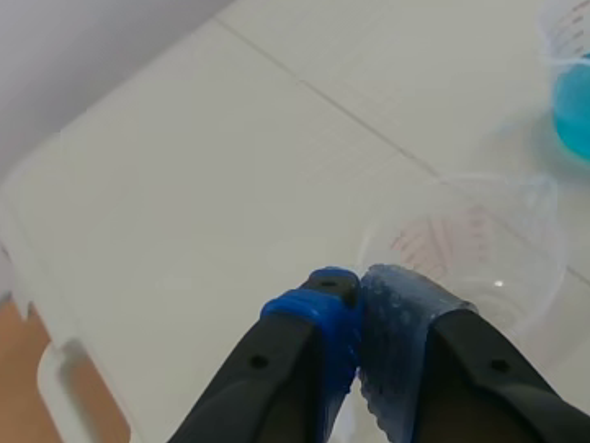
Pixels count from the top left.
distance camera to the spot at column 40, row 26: 67.9 centimetres
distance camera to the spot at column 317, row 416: 8.8 centimetres
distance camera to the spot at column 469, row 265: 37.8 centimetres
